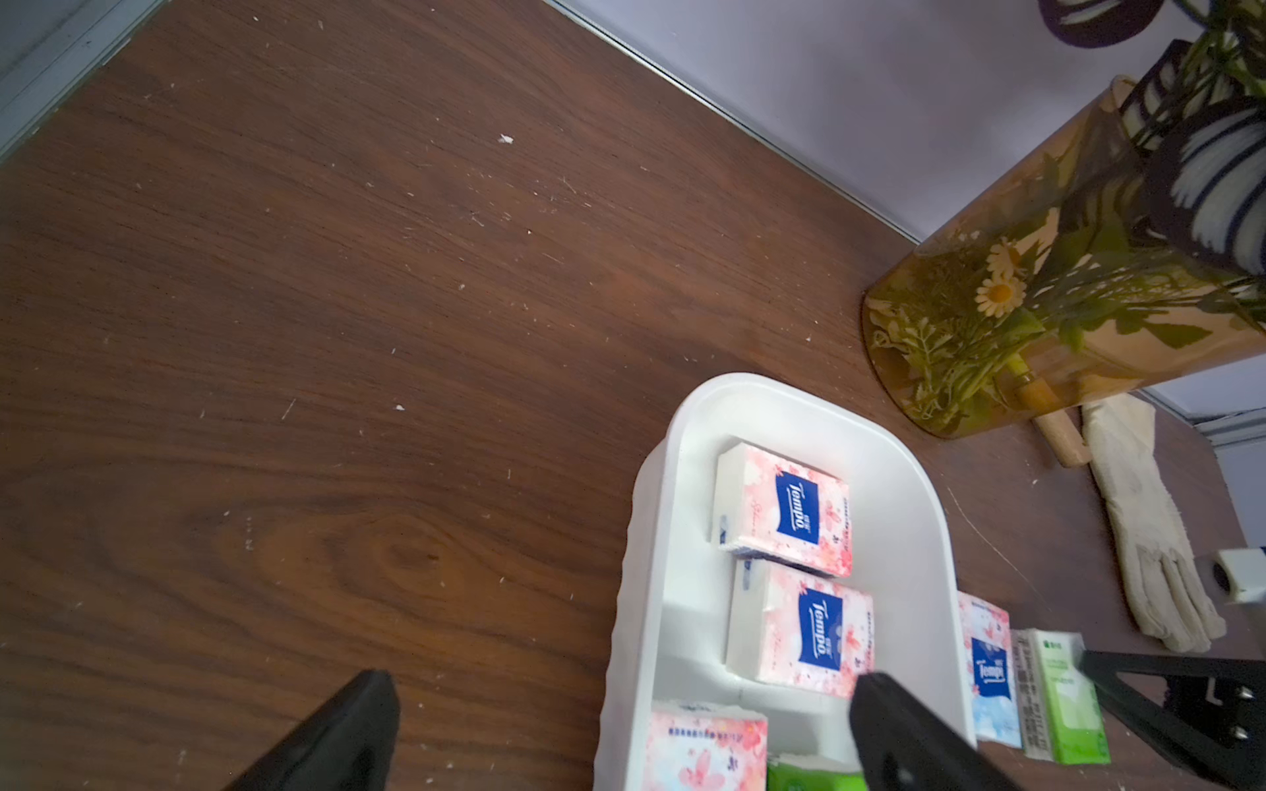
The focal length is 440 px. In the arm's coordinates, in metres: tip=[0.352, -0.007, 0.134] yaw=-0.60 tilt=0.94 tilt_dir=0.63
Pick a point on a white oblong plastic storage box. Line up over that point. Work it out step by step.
White oblong plastic storage box: at (679, 575)
Going straight down, the gripper lands at: (522, 657)
Offset right in the image ~ 0.077 m
Offset up in the image ~ 0.034 m
Image right, in the arm's axes = (cos(yaw), sin(yaw)) = (cos(-0.60), sin(-0.60)) = (0.825, -0.565)
Image up, in the arm's axes = (-sin(yaw), cos(yaw)) = (0.565, 0.825)
Move = offset right * image right + offset up * image up = 0.077 * (0.825, -0.565) + 0.034 * (0.565, 0.825) = (0.083, -0.015) m
Goal = tip + move = (0.352, -0.007) + (0.083, -0.015) = (0.435, -0.022) m
Distance to move = sqrt(0.083**2 + (-0.015)**2) = 0.084 m
Lined up before the move (within 0.02 m)? 0.084 >= 0.02, so no
